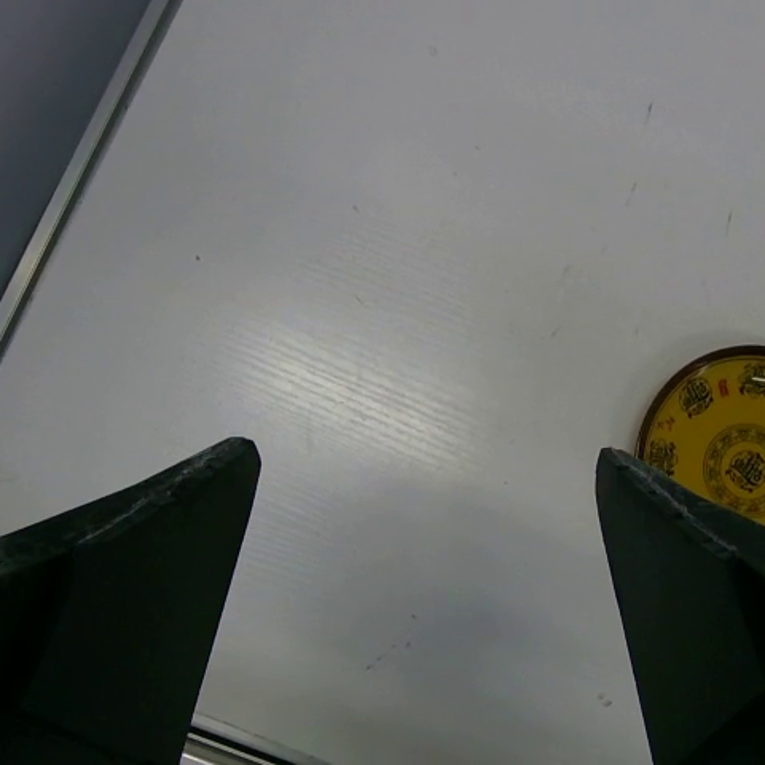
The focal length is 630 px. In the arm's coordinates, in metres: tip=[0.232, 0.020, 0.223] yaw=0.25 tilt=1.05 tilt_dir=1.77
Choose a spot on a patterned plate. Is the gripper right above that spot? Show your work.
Patterned plate: at (754, 426)
Where the gripper would land: (404, 477)
Gap right in the image ≈ 0.206 m
Gap up in the image ≈ 0.031 m
Image right, in the arm's axes = (cos(yaw), sin(yaw)) = (cos(0.25), sin(0.25)) = (0.969, 0.247)
Image up, in the arm's axes = (-sin(yaw), cos(yaw)) = (-0.247, 0.969)
Move = gap right × image right + gap up × image up = 0.206 × (0.969, 0.247) + 0.031 × (-0.247, 0.969) = (0.192, 0.081) m
Goal = tip + move = (0.232, 0.020) + (0.192, 0.081) = (0.424, 0.101) m
Length of the move = √(0.192² + 0.081²) = 0.208 m
Lined up (within 0.02 m)? 0.208 ≥ 0.02, so no
